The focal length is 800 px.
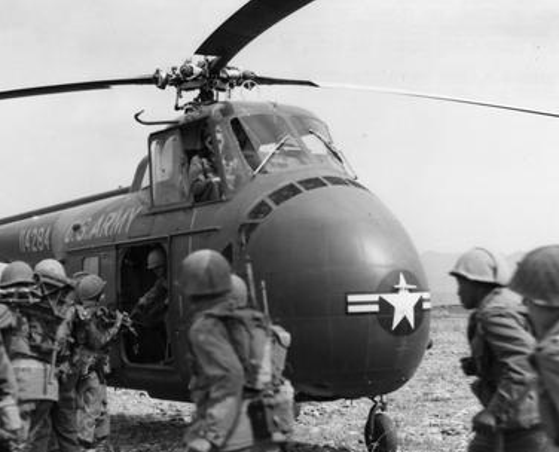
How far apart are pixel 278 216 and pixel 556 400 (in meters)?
3.85

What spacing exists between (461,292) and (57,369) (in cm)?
312

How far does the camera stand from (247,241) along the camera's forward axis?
662 cm

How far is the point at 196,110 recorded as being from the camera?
7.67m

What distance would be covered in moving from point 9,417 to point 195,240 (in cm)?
285

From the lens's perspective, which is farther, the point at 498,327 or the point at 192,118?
the point at 192,118

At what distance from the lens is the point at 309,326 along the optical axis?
6235 mm

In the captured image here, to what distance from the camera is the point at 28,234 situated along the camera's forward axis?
1026 cm

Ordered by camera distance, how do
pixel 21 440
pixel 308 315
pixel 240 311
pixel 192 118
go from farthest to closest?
pixel 192 118 > pixel 308 315 > pixel 21 440 > pixel 240 311

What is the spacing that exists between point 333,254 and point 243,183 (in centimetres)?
122

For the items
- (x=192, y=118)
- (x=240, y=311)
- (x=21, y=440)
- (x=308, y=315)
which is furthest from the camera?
(x=192, y=118)

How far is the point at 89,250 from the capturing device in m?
8.63

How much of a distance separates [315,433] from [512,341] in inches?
188

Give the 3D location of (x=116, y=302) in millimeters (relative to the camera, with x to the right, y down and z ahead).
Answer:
(-1678, 787, 8187)

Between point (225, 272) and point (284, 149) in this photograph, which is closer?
point (225, 272)

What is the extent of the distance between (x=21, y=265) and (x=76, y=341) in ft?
2.78

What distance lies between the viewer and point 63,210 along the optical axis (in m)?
10.1

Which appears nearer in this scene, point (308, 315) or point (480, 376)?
point (480, 376)

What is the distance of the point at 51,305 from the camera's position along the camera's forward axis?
5758 mm

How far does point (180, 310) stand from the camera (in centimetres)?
706

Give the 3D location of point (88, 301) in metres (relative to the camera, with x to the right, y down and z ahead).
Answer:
(-1.78, 0.70, 7.38)

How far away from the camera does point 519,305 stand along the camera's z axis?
14.5ft

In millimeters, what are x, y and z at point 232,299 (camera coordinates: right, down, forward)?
(-241, 379, 4122)
